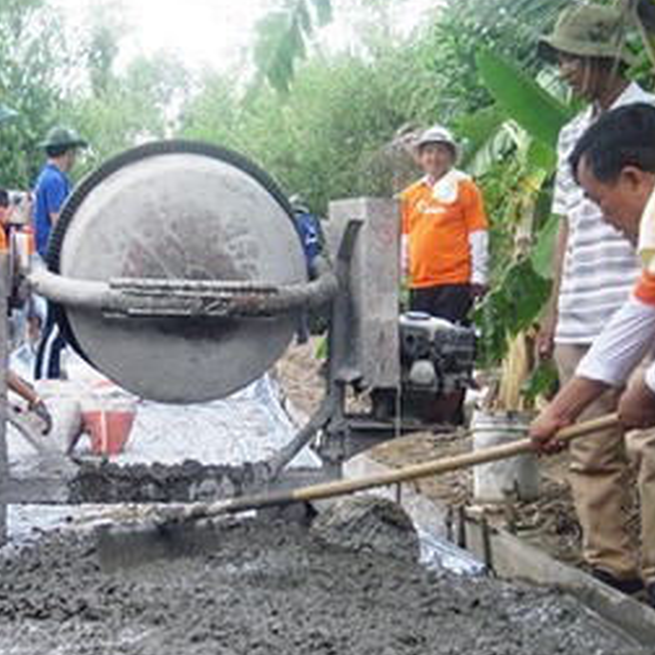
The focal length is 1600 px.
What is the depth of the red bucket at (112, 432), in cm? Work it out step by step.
Endpoints: (82, 416), (135, 416)
Physical size ≈ 26.6 cm
Size in pixels = 135 − 82 = 53 px
Depth = focal length × physical size / size in pixels = 1600 × 26.6 / 53 = 803.0 cm
